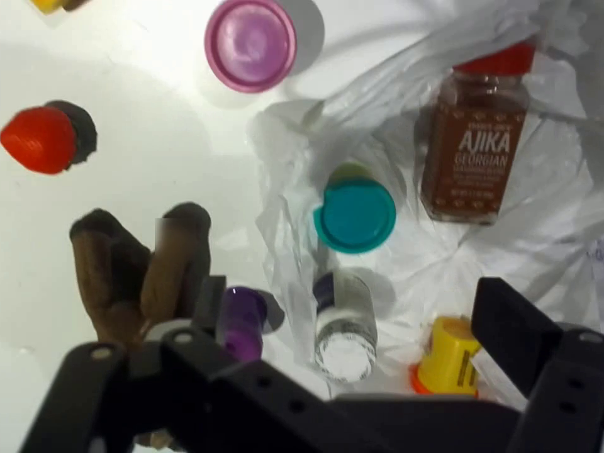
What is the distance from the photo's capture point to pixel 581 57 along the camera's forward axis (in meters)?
0.284

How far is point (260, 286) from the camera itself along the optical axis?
0.382 meters

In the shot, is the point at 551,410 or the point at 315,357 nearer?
the point at 551,410

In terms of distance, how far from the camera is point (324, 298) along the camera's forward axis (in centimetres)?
32.2

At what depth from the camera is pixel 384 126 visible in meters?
0.312

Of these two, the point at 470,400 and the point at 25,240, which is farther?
the point at 25,240

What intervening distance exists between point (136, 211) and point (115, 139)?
5.8 cm

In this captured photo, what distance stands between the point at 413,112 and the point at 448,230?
0.093 metres

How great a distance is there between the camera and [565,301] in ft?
1.195

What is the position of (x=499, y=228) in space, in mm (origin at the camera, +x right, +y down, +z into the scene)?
(141, 2, 346)

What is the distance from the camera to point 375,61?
306 millimetres

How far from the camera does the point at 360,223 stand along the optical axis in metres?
0.300

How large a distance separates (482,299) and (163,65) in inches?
9.90

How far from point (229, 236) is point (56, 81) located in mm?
166

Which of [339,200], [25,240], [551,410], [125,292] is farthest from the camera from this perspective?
[25,240]

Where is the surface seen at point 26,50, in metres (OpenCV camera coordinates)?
(-0.189, -0.121, 0.303)

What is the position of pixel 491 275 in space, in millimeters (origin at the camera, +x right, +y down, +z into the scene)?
(142, 37, 361)

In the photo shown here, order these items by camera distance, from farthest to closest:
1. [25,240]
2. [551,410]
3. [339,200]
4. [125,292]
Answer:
1. [25,240]
2. [125,292]
3. [339,200]
4. [551,410]

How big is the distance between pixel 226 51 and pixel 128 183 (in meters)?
0.144

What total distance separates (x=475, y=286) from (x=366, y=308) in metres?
0.098

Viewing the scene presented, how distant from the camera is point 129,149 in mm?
332

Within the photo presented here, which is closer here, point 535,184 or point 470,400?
point 470,400

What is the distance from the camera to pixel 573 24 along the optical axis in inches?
11.50
